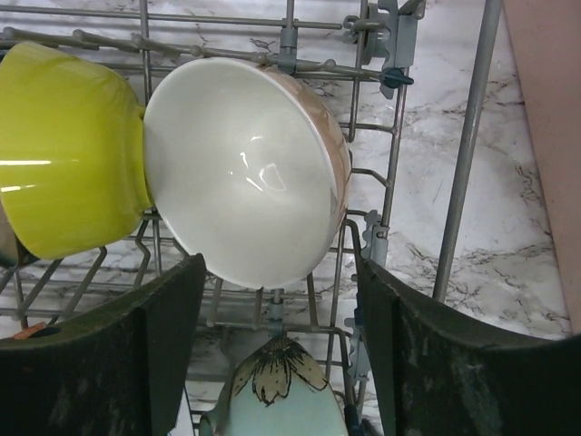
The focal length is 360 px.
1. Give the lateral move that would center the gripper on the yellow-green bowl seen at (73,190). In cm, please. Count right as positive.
-9.3
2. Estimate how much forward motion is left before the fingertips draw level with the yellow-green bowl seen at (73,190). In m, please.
0.032
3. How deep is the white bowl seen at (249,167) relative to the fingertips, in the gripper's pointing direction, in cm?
8.4
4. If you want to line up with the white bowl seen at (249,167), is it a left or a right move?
left
